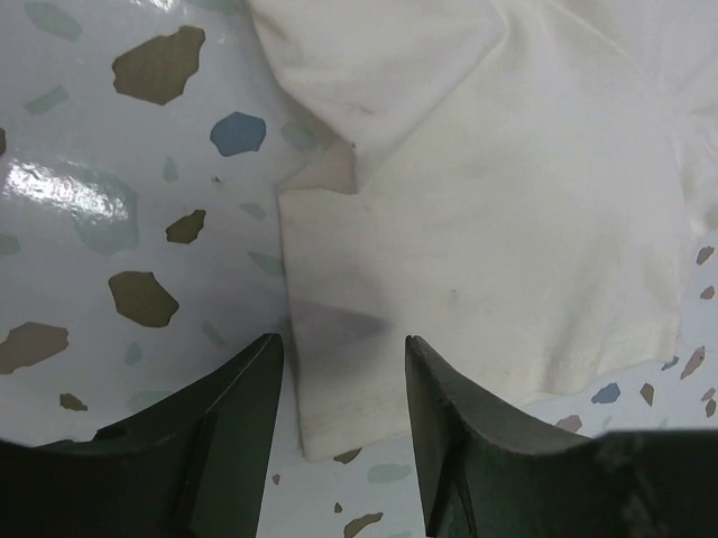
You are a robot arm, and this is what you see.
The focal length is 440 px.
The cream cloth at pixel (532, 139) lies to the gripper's right.
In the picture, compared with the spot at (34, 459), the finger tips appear higher.
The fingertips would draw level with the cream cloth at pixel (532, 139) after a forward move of 5.9 cm.
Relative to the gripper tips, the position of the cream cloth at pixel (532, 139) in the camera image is higher.
